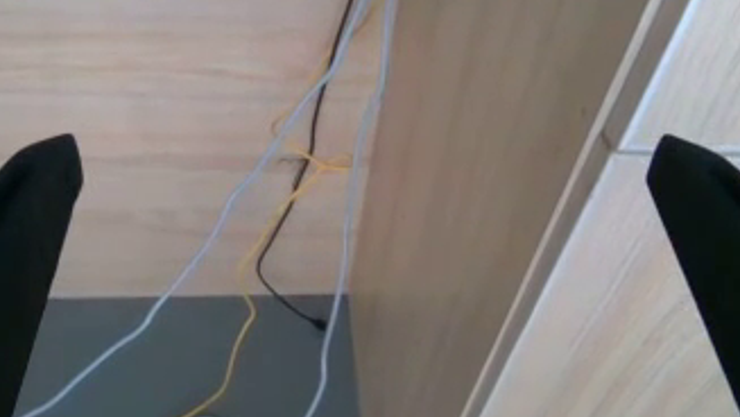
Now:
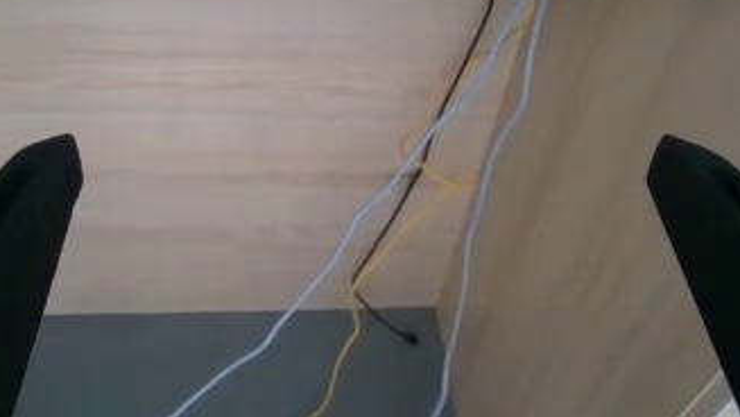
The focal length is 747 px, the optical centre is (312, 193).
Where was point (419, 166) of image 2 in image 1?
[307, 150]
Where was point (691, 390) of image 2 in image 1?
[481, 361]
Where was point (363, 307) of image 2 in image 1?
[268, 293]
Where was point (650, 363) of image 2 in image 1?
[460, 337]
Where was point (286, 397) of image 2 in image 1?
[187, 380]
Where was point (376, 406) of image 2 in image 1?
[276, 391]
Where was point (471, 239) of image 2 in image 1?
[364, 223]
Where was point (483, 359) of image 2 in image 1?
[371, 343]
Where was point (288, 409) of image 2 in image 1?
[188, 392]
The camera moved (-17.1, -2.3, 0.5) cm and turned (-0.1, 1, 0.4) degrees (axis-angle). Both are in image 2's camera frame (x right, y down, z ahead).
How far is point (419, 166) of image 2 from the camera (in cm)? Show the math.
Same point in image 1: (307, 150)
Lens distortion: small
Without the rotation = (307, 150) rotated by (0.1, -1, -0.4) degrees = (294, 149)
Disparity in x = 294 - 419 = -125 px
Pixels from centre = 294 - 312 = -18 px
Depth = (focal length × move right - pixels from centre × move ahead) / disparity = (747 × (-17.1) - (-18) × 0.5) / (-125) = (-12773.7 - (-9)) / (-125) = -12764.7 / (-125) = 102.1 cm
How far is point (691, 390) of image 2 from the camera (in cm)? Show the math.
Same point in image 1: (481, 361)
Lens distortion: small
Without the rotation = (481, 361) rotated by (0.1, -1, -0.4) degrees = (468, 358)
Disparity in x = 468 - 691 = -223 px
Pixels from centre = 468 - 312 = 156 px
Depth = (focal length × move right - pixels from centre × move ahead) / disparity = (747 × (-17.1) - 156 × 0.5) / (-223) = (-12773.7 - 78) / (-223) = -12851.7 / (-223) = 57.6 cm
